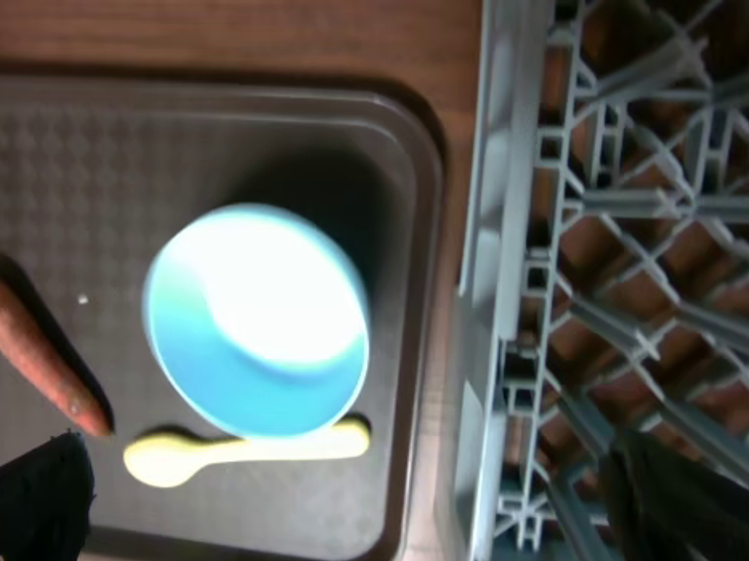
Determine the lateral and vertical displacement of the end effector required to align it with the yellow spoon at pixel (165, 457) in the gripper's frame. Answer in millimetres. 109 millimetres left; 163 millimetres down
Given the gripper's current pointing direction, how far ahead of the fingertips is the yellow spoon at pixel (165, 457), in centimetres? 18.1 centimetres
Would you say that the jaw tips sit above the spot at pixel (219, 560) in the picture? yes
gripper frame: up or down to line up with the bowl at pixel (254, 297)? down
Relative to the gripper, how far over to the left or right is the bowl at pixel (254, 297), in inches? 1.9 inches left
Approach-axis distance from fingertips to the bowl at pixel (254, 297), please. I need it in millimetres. 194 millimetres
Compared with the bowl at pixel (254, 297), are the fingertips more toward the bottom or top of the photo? bottom
